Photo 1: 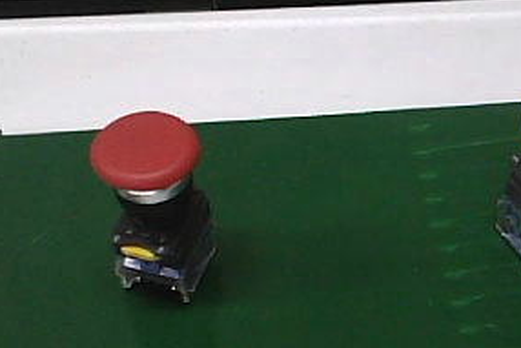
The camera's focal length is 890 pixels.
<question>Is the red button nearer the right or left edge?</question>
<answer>left</answer>
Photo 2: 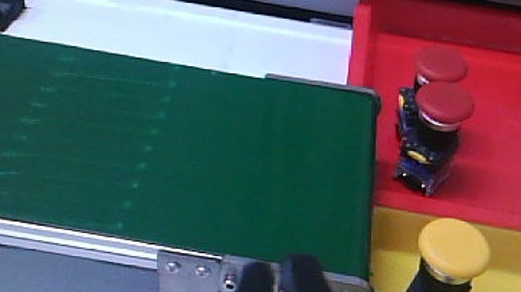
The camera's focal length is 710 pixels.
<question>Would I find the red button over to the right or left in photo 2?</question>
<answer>right</answer>
